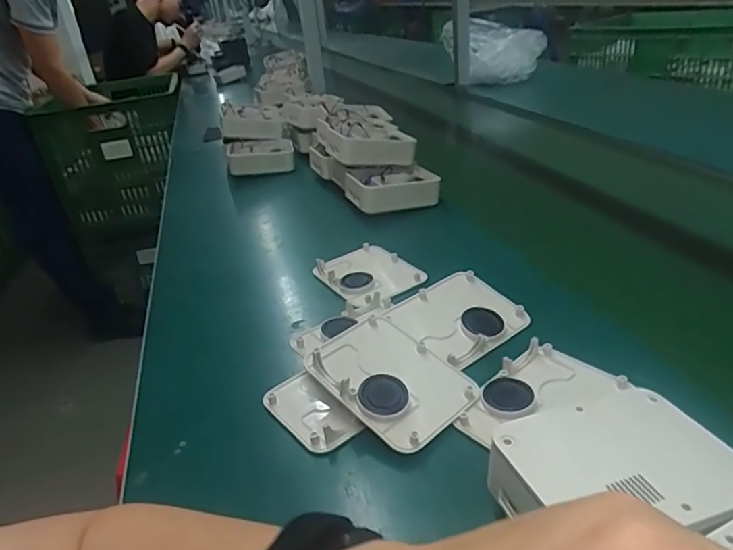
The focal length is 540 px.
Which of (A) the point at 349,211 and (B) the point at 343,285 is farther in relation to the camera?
(A) the point at 349,211

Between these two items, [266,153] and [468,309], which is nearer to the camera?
[468,309]

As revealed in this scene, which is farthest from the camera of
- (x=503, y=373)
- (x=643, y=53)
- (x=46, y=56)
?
(x=643, y=53)

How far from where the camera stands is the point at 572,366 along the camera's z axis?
462 millimetres

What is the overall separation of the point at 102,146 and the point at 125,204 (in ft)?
0.82

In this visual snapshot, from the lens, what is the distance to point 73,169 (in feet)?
6.02

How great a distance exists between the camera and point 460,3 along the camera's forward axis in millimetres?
1445

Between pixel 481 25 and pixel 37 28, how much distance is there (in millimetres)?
1311

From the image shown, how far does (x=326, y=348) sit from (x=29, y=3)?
1572 millimetres

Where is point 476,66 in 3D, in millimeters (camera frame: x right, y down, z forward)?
(323, -609, 1574)

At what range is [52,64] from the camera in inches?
65.76

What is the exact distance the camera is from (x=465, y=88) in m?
1.56

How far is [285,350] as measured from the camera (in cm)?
52.2

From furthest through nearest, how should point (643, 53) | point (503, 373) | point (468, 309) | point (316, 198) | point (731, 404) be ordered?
1. point (643, 53)
2. point (316, 198)
3. point (731, 404)
4. point (468, 309)
5. point (503, 373)

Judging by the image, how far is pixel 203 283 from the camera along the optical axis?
2.233 feet

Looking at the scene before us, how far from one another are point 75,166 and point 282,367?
5.467 feet

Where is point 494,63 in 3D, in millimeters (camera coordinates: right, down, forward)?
(370, -612, 1558)

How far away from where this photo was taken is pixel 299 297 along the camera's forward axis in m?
0.63

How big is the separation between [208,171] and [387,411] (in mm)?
856

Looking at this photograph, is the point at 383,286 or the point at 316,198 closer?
the point at 383,286

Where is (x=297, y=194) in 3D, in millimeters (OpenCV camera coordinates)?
(-133, -155, 1035)

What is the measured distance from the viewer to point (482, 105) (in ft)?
4.85

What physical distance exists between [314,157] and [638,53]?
1575 mm
